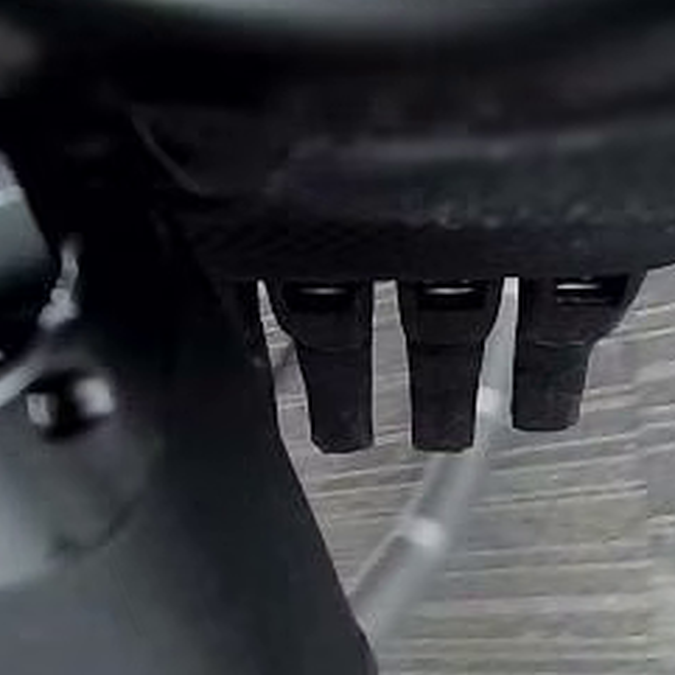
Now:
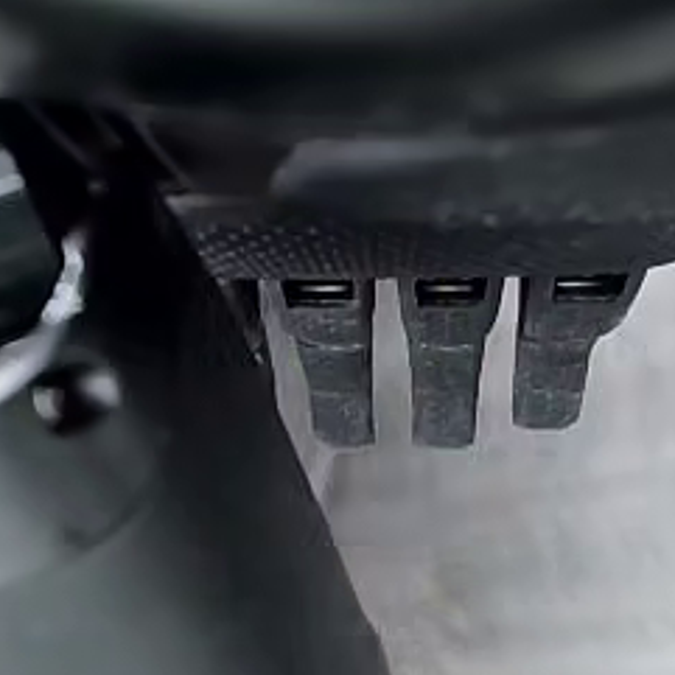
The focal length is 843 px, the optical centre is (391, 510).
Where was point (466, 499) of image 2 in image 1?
[635, 416]
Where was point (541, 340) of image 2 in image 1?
on the gripper
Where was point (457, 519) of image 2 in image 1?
[625, 439]
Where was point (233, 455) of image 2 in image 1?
on the gripper
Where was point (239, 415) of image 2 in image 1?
on the gripper
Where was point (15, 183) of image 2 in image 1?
on the gripper
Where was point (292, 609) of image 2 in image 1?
on the gripper
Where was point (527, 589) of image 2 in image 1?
out of view
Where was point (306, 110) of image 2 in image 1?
on the gripper
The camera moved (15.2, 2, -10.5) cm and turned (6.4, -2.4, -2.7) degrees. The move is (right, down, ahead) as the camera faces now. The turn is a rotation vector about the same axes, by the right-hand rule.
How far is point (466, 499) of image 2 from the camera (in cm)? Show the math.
Match in image 1: (635, 416)
Lens distortion: small
Without the rotation = (635, 416) rotated by (-6.4, 2.4, 2.7) degrees = (674, 522)
Parallax in x = 674 - 466 = 208 px
Pixels from centre = 674 - 391 = 283 px
Depth = (focal length * move right - pixels from centre * move ahead) / parallax = (843 * 15.2 - 283 * (-10.5)) / 208 = (12813.6 - (-2971.5)) / 208 = 15785.1 / 208 = 75.9 cm
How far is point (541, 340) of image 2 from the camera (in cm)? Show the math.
Match in image 1: it moves with the camera, so can't triangulate
Depth: about 13.8 cm
